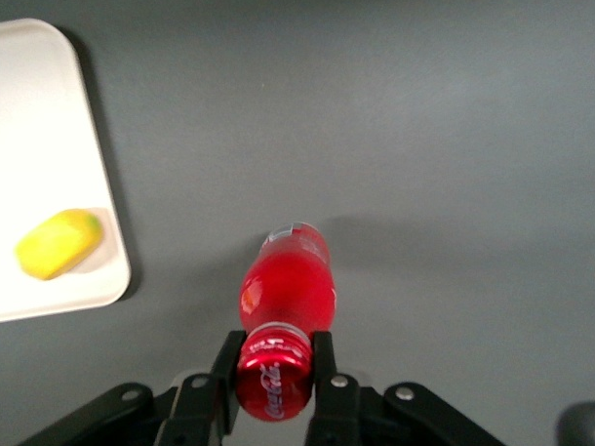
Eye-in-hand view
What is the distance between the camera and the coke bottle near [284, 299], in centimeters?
Maybe 16.4cm.
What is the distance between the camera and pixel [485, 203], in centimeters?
Maybe 36.0cm.
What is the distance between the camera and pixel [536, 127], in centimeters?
Maybe 34.7cm.
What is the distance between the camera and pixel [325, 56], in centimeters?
Maybe 33.5cm.
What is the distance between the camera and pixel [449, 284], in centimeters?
Maybe 37.4cm.
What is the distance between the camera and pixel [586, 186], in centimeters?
Maybe 35.7cm.
